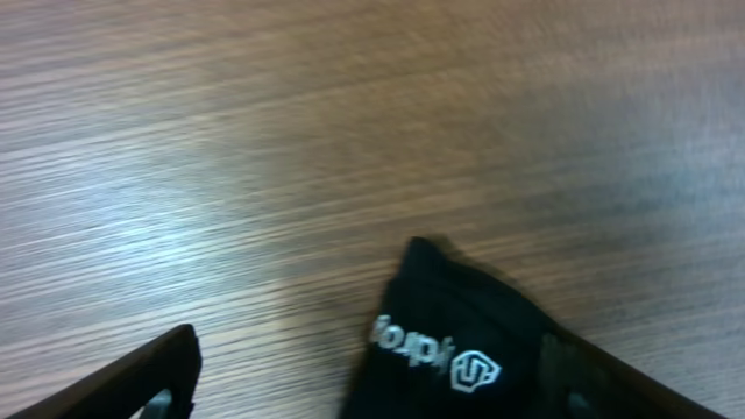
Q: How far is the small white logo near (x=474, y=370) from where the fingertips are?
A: 5.9 cm
